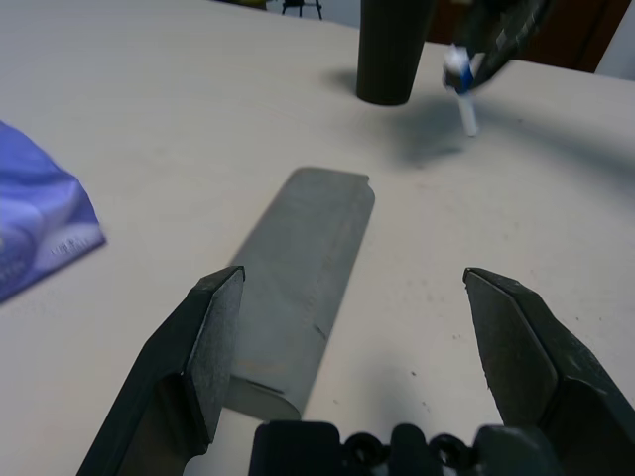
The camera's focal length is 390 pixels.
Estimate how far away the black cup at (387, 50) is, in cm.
38.4
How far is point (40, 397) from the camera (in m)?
0.158
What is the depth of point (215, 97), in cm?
40.4
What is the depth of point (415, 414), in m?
0.161
